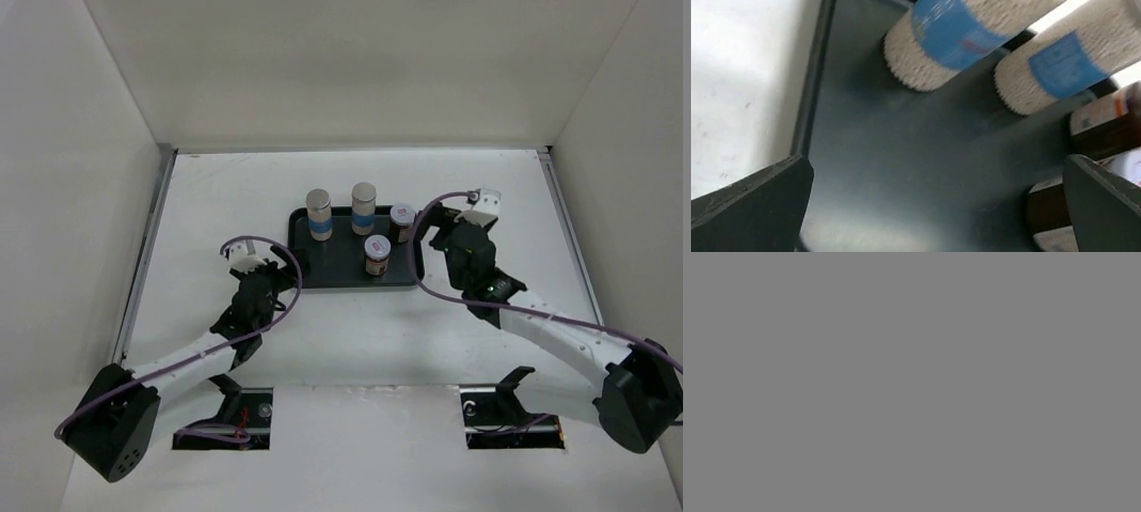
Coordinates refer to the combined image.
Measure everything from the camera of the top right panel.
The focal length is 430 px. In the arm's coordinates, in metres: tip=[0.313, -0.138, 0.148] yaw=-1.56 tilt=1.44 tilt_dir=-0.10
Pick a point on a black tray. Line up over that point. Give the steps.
Black tray: pixel (841, 166)
Where the gripper would land: (799, 238)
Error right in the picture ≈ 0.018 m
Error up in the picture ≈ 0.047 m
Picture right, in the arm's axes = (cos(yaw), sin(yaw)) = (cos(-1.56), sin(-1.56)) = (0.011, -1.000)
Picture up, in the arm's axes = (-sin(yaw), cos(yaw)) = (1.000, 0.011)
Move = error right × picture right + error up × picture up = 0.018 × (0.011, -1.000) + 0.047 × (1.000, 0.011) = (0.047, -0.017) m
Goal = tip + move = (0.313, -0.138) + (0.047, -0.017) = (0.360, -0.155) m
Distance to move = √(0.047² + (-0.017)²) = 0.050 m
Lined up to begin with (within 0.02 m)? 0.050 ≥ 0.02, so no
